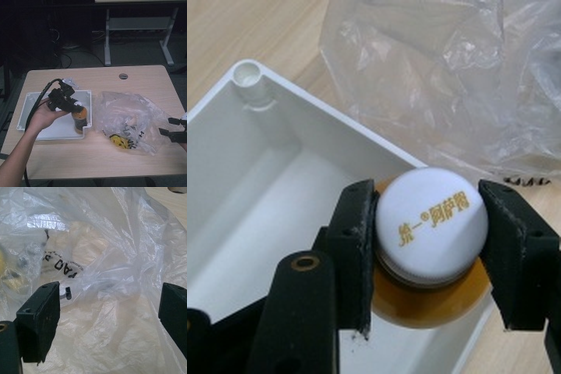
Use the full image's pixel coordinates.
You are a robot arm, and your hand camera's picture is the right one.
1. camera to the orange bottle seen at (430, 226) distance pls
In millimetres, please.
~91 millimetres
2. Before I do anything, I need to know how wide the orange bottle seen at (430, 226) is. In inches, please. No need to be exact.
~1 inch
